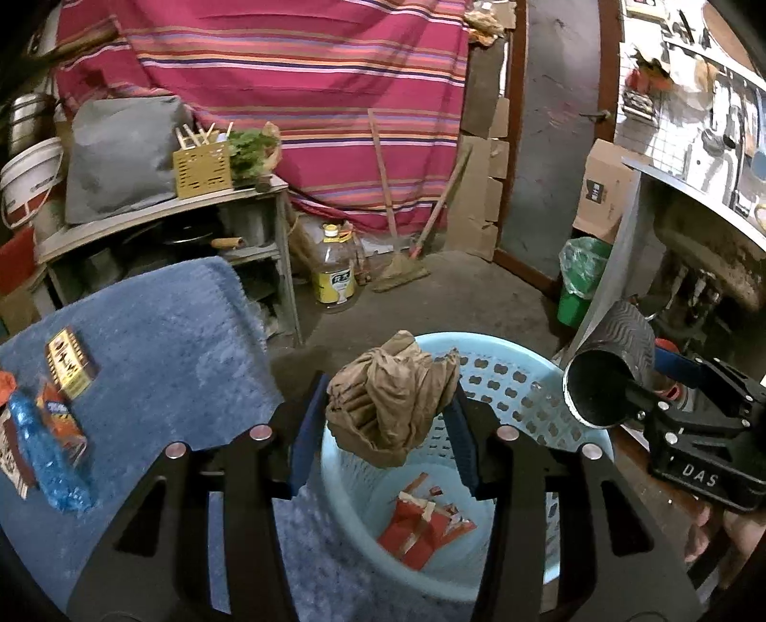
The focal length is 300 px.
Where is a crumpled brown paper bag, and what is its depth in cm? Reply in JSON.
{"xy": [393, 397], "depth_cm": 8.9}
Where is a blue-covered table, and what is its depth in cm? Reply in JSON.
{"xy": [158, 335], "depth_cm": 25.5}
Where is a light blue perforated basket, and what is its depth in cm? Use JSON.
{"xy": [503, 378], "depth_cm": 30.0}
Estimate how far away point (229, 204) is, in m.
0.742
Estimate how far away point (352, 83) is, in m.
0.949
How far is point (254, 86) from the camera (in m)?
0.760
